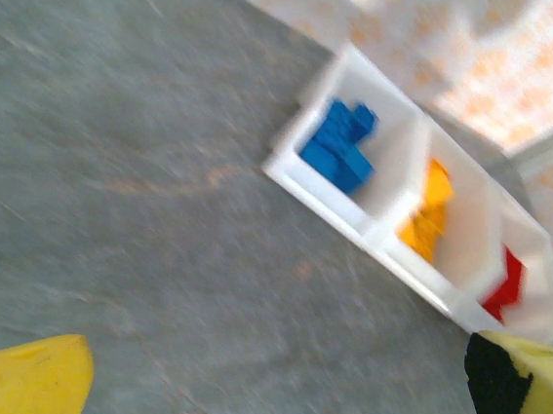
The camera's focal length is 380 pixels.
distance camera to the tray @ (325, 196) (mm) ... 341
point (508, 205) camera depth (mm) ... 473
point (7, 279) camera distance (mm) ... 214
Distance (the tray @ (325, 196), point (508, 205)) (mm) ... 277
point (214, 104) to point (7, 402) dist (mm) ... 328
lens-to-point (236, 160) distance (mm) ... 353
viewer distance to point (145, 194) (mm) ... 286
